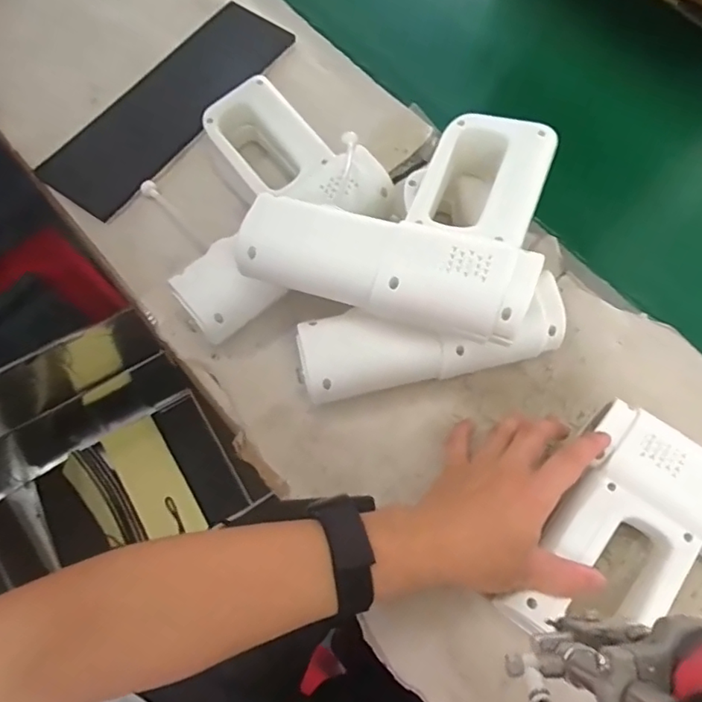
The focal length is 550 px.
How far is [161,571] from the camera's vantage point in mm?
304

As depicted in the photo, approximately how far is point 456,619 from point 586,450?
0.154 metres

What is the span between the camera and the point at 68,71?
2.218 ft

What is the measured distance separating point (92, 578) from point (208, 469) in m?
0.972

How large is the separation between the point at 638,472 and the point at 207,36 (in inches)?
24.44

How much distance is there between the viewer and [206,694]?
48.9 centimetres

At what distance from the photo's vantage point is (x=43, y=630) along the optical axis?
0.880ft

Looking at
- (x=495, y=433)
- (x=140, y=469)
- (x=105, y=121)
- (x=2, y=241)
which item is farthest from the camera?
(x=140, y=469)

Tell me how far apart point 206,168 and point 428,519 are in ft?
1.347

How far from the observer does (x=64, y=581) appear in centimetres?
29.8

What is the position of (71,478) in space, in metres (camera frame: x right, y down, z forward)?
(-0.545, 0.249, 1.077)

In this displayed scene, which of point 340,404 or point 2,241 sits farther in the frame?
point 2,241

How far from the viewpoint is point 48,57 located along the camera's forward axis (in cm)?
66.4

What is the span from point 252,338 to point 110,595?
239 millimetres

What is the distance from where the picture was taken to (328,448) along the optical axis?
0.453m

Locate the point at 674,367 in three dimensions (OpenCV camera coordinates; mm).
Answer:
(281, 14, 480)

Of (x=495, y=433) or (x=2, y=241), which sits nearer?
(x=495, y=433)

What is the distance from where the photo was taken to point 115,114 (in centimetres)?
58.6

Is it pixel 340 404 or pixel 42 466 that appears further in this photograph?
pixel 42 466

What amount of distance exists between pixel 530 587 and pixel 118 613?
249 millimetres

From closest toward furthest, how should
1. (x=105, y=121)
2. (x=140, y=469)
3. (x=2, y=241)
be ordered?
1. (x=105, y=121)
2. (x=2, y=241)
3. (x=140, y=469)

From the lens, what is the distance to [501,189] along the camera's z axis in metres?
0.415

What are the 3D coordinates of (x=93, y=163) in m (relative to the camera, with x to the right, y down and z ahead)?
(-0.270, -0.196, 0.579)
